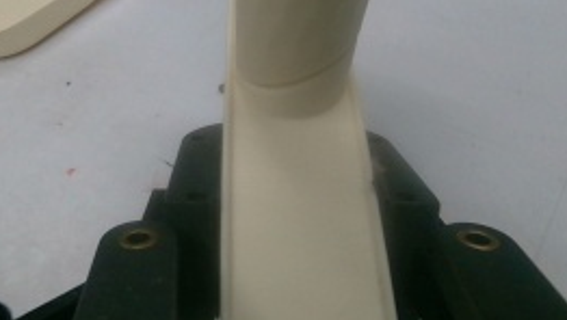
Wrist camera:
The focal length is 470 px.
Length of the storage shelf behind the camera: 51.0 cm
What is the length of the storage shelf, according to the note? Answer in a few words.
51.0 cm

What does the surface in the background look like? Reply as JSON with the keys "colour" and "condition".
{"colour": "pale grey-white", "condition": "mostly plain, with a few small specks"}

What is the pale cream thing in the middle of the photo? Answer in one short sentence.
It is a smooth cream-coloured object with a long flat part and a rounded, upright part at its far end.

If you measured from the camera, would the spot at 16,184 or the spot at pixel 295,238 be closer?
spot at pixel 295,238

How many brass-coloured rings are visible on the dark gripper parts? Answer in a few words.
Two brass-coloured rings.

